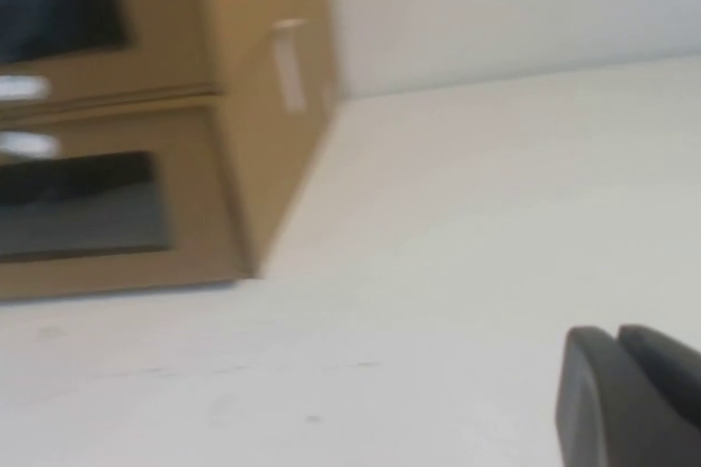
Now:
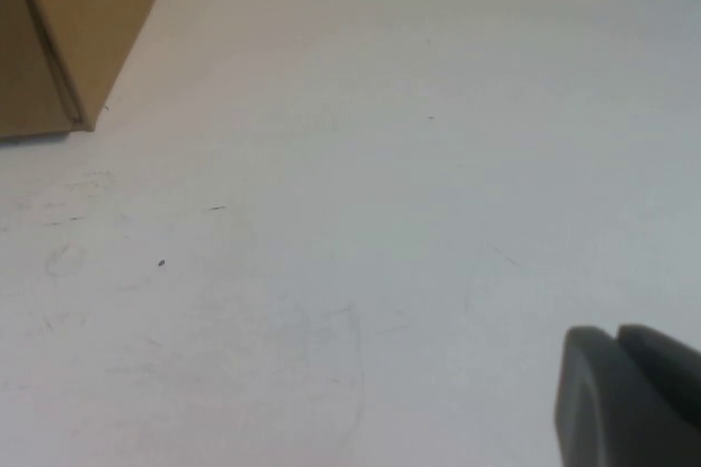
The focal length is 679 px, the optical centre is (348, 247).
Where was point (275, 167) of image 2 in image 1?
[423, 326]
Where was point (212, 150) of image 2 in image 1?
[364, 304]
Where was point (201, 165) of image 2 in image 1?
[353, 319]
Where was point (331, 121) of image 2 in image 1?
[478, 280]
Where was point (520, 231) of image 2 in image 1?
hidden
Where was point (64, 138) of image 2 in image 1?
[235, 285]
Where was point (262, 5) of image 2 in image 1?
[411, 156]
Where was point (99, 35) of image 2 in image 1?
[270, 191]
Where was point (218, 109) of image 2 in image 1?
[370, 262]
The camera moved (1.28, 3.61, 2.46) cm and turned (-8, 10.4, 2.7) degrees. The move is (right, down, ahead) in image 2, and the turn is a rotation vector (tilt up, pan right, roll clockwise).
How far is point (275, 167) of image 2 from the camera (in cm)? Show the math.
Match in image 1: (423, 326)
Lens distortion: small
Without the rotation = (423, 326) rotated by (8, -10.4, -2.7) degrees = (301, 230)
Disparity in y = 230 - 167 = 63 px
Pixels from centre = 230 - 247 = -17 px
Depth = (focal length × move down - pixels from centre × move ahead) / disparity = (679 × 3.61 - (-17) × 2.46) / 63 = (2451.19 - (-41.82)) / 63 = 2493.01 / 63 = 39.6 cm
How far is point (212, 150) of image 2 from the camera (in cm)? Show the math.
Match in image 1: (364, 304)
Lens distortion: small
Without the rotation = (364, 304) rotated by (8, -10.4, -2.7) degrees = (240, 211)
Disparity in y = 211 - 150 = 61 px
Pixels from centre = 211 - 247 = -36 px
Depth = (focal length × move down - pixels from centre × move ahead) / disparity = (679 × 3.61 - (-36) × 2.46) / 61 = (2451.19 - (-88.56)) / 61 = 2539.75 / 61 = 41.6 cm
